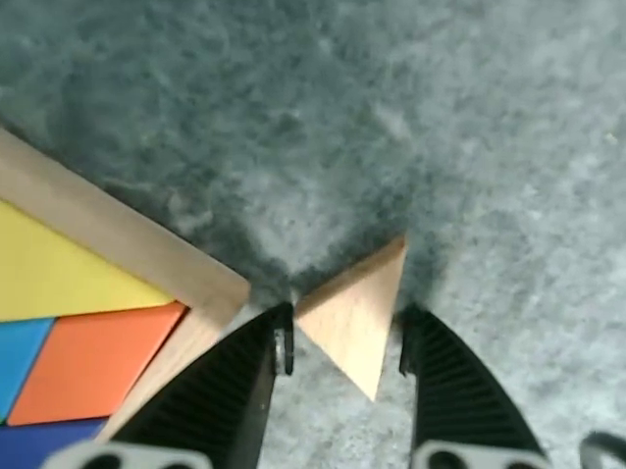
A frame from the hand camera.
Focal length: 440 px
Prompt: how far past the spot at (439,386) is the spot at (312,436), depth-wise
I need it in millimeters. Don't use digits.
Response: Fifty-three millimetres.

Prompt: how far past the spot at (396,128) is the spot at (311,343), depth-wise
I need it in millimeters. Don't use digits.
Response: Thirty millimetres.

Prompt: how far past the spot at (319,115) is the spot at (612,383), depth-wise
I need it in millimeters. Don't use digits.
Response: Twenty-nine millimetres.

Prompt: Judging from the image, how far is the plain wooden triangle at pixel (358,313) from the spot at (311,343) (millimeters)? Don't use digits.
Response: Twenty-two millimetres.

Prompt: What's the spatial distance between the spot at (372,142) and the spot at (396,128) (millimeters)? Don't use digits.
Response: Six millimetres.

Prompt: If I'm looking through this camera, how far away is the plain wooden triangle at pixel (358,313) (millimeters)? Don't use digits.
Response: One hundred eleven millimetres.

